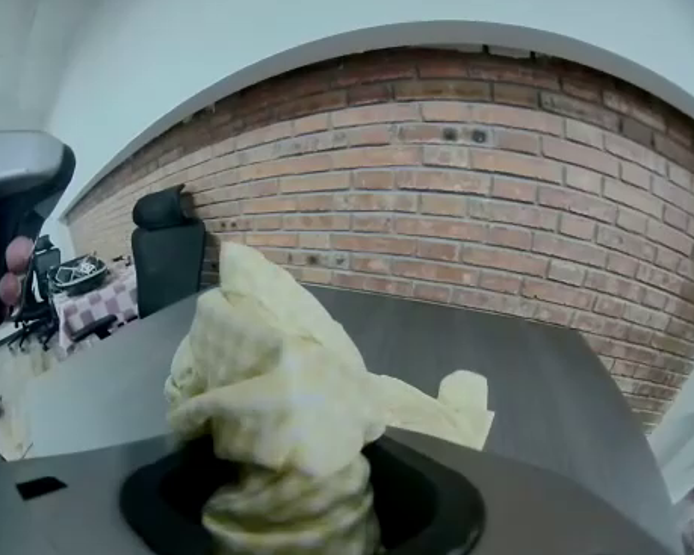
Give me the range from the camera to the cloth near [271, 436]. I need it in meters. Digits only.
0.052
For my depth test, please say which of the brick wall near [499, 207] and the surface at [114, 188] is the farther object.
surface at [114, 188]
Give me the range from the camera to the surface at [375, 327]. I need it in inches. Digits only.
20.0
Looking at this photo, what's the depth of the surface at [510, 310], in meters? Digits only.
0.571
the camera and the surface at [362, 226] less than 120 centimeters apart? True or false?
true
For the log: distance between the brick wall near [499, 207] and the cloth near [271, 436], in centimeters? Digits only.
64.6
